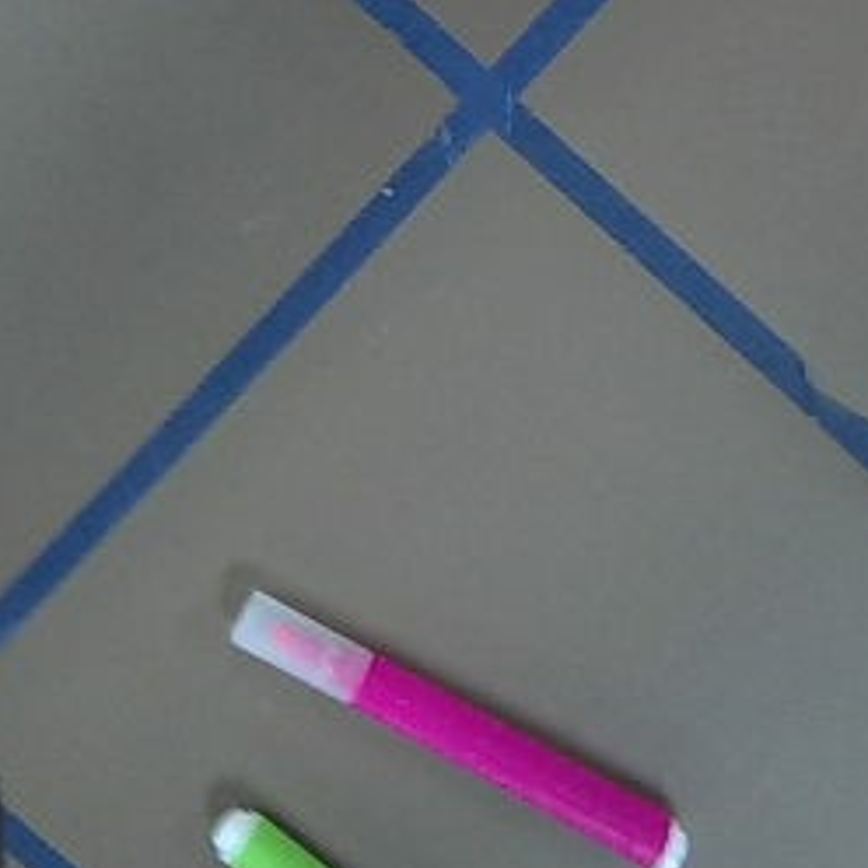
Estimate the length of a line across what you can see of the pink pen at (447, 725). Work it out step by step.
Actual size ~ 13.2 cm
Opposite edges: (239, 614), (683, 851)
Size in the image = sqrt((683 - 239)**2 + (851 - 614)**2) = 503 px
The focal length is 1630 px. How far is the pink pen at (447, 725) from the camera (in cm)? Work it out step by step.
Distance from the camera = focal length * actual size / size in the image = 1630 * 13.2 / 503 = 42.8 cm
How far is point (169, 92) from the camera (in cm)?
41.7
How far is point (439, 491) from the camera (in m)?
0.428
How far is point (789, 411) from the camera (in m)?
0.417
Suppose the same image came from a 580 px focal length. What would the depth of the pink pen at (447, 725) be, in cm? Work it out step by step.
Distance from the camera = focal length * actual size / size in the image = 580 * 13.2 / 503 = 15.2 cm
